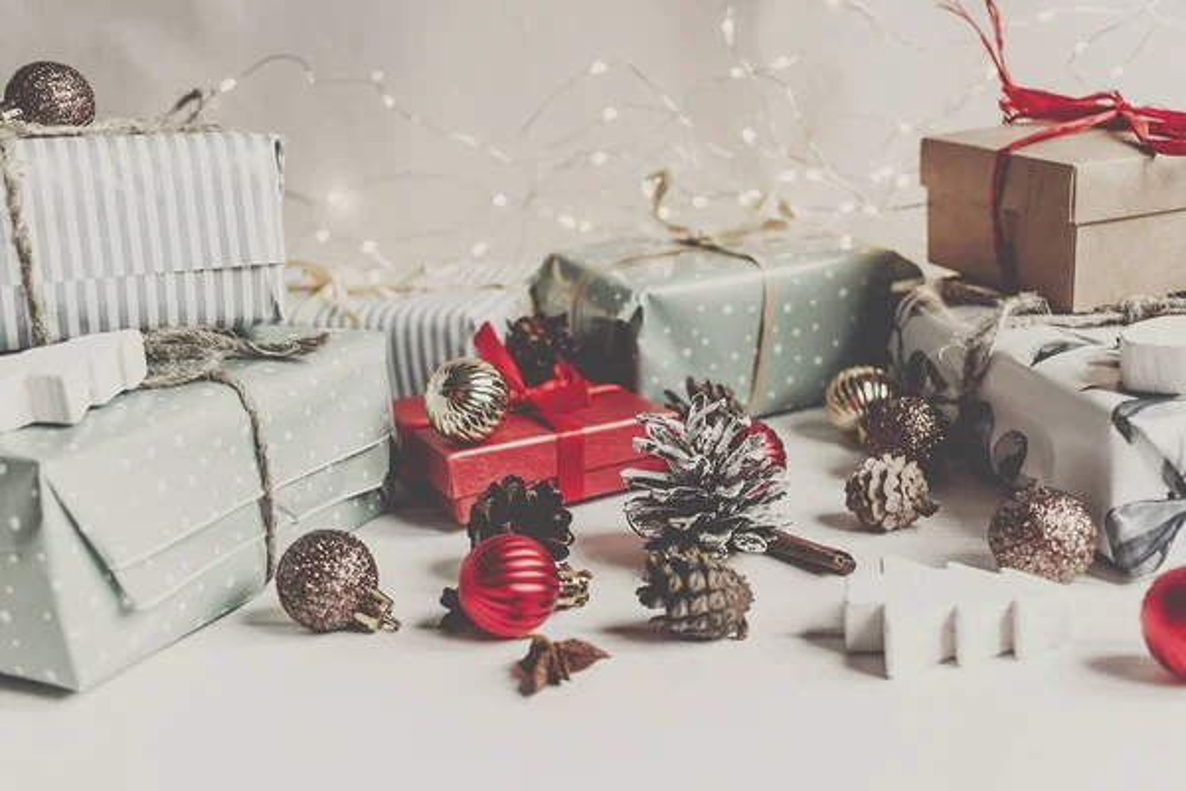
the mint green polka dot gift box at pixel (x=726, y=313) depth estimate: 96.6 cm
lens-to-red wrapped present at pixel (x=530, y=439) distance: 88.0 cm
viewer distance to the silver striped gift box at pixel (x=433, y=315): 97.4 cm
the twine bow at pixel (x=208, y=364) z-depth: 82.1 cm
